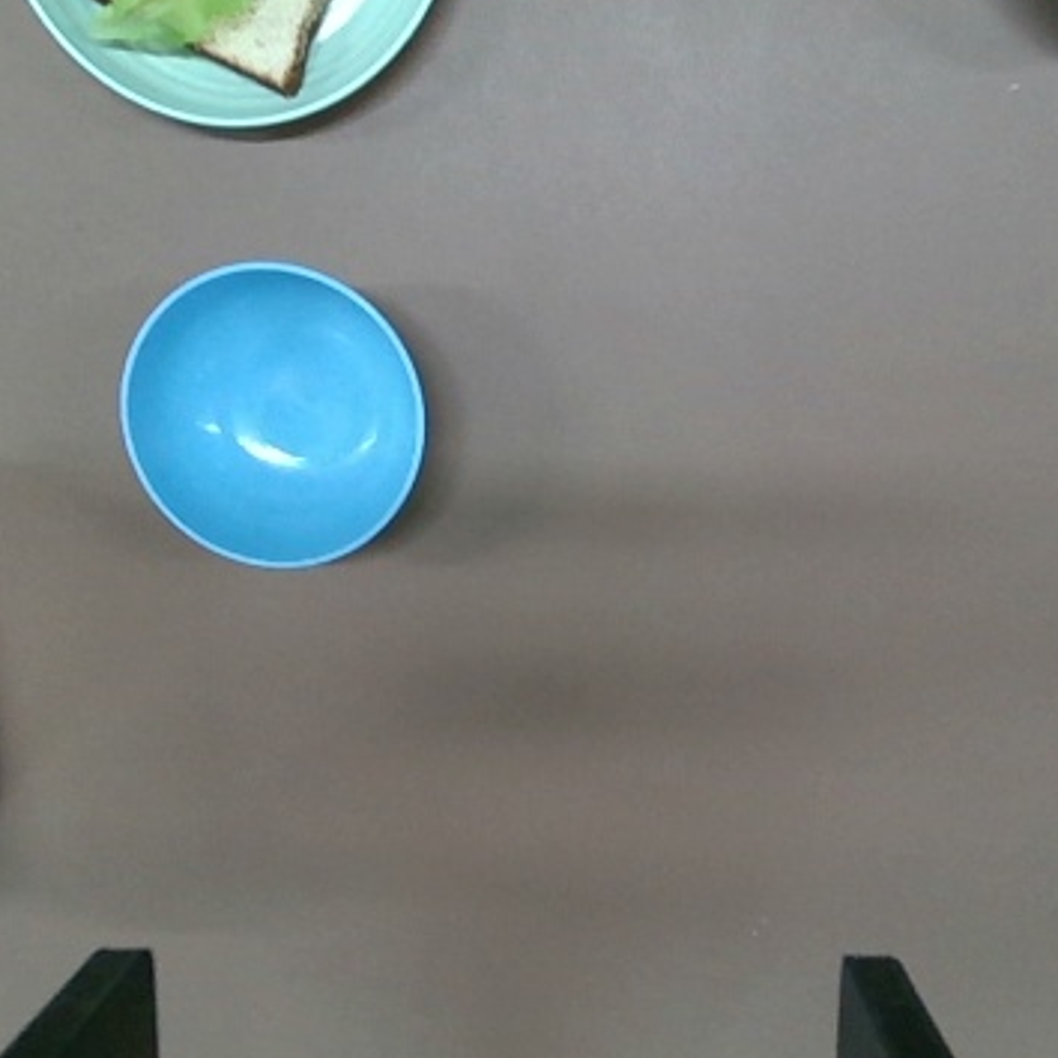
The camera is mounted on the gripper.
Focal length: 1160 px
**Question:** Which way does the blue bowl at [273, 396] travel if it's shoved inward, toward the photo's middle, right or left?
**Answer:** right

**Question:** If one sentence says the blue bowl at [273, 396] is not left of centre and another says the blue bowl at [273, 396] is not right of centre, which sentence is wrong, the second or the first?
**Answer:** the first

